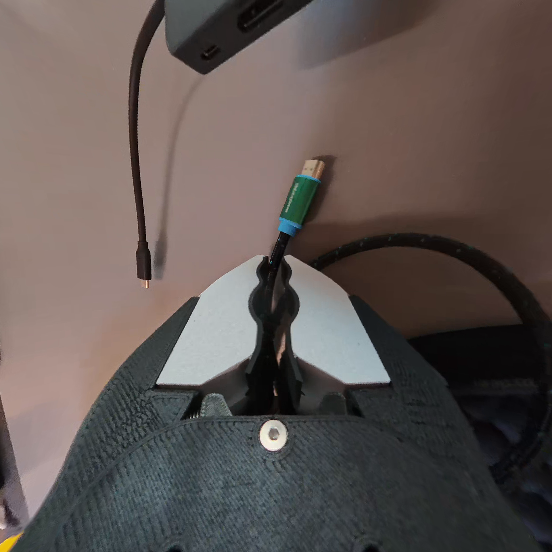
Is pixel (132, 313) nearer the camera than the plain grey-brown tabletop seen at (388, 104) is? No.
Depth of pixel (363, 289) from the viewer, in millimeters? The distance between the lens and pixel (363, 289) is 133 millimeters.
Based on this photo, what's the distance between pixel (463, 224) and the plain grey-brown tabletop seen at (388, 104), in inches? As the crow flies, pixel (463, 224) to the plain grey-brown tabletop seen at (388, 104) is 2.8 inches.
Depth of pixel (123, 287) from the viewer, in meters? The estimated depth of pixel (123, 287) from the camera is 0.197 meters.
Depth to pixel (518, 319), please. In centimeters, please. The distance from the camera to pixel (518, 319) is 11.1 centimeters.
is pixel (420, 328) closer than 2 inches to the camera No.
